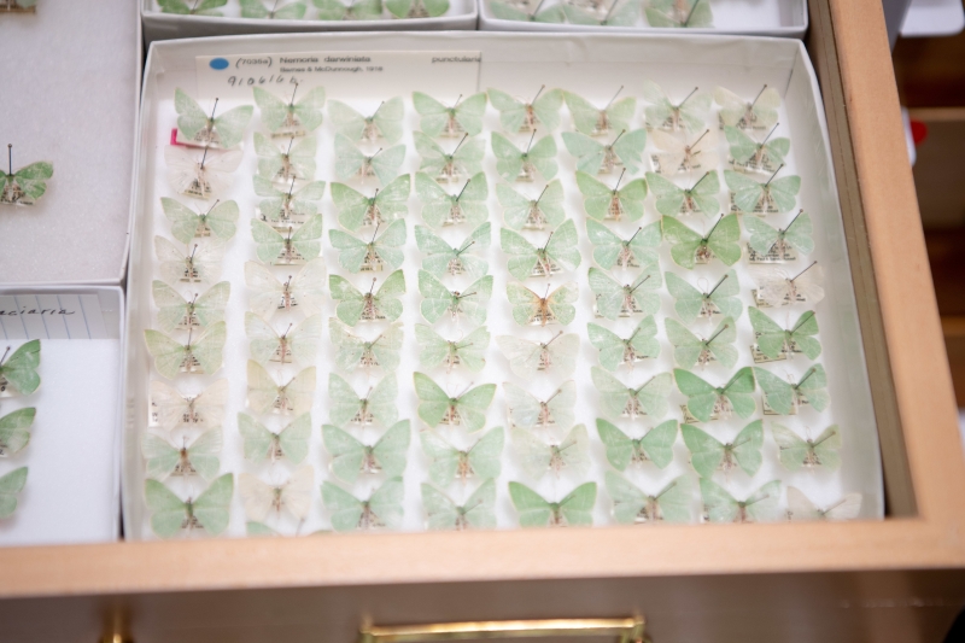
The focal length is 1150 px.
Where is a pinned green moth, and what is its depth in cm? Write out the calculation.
Pixel: (554, 510)
Edge pixels: (513, 506), (592, 508)
Apparent size = √((592 - 513)² + (508 - 506)²) = 79 px
Physical size ≈ 2.5 cm
Distance = focal length · physical size / apparent size = 1150 · 2.5 / 79 = 36.4 cm
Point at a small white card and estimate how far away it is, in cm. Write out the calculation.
Pixel: (340, 72)
Edge pixels: (198, 75), (478, 72)
Apparent size = √((478 - 198)² + (75 - 72)²) = 280 px
Physical size ≈ 10.2 cm
Distance = focal length · physical size / apparent size = 1150 · 10.2 / 280 = 41.9 cm
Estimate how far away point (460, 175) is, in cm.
41.6
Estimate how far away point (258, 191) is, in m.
0.408
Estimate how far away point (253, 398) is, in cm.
38.1
